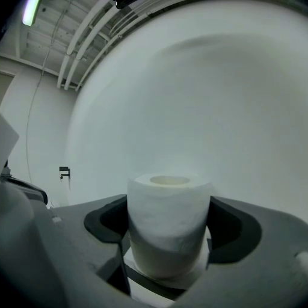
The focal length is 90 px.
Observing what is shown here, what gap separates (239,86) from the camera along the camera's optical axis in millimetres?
82

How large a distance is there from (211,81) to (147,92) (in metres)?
0.137

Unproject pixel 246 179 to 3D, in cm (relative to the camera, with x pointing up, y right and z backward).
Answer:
(-3.4, 11.5, -7.8)

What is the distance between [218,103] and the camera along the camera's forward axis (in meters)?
0.103

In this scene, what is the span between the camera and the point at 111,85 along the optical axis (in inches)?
12.42

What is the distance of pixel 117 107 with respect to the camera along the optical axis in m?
0.253

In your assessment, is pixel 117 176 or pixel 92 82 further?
pixel 92 82

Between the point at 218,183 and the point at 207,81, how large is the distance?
164 mm

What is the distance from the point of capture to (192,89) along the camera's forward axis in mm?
127

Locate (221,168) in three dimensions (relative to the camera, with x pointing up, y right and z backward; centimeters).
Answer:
(-1.9, 8.8, -9.9)

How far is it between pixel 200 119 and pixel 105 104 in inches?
13.79

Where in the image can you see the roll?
[166,207]

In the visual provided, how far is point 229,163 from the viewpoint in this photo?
9.3 centimetres

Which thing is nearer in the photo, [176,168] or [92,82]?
[176,168]

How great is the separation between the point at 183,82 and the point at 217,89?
6.6 centimetres

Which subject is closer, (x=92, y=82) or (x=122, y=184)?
(x=122, y=184)

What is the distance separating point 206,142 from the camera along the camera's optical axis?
0.112 m

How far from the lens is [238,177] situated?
0.085 metres
